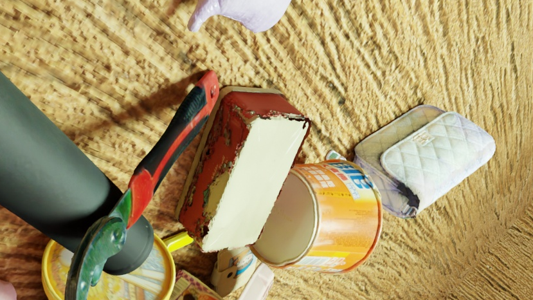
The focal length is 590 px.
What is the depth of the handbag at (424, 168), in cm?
86.8
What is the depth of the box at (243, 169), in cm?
61.2
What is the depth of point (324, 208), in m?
0.67
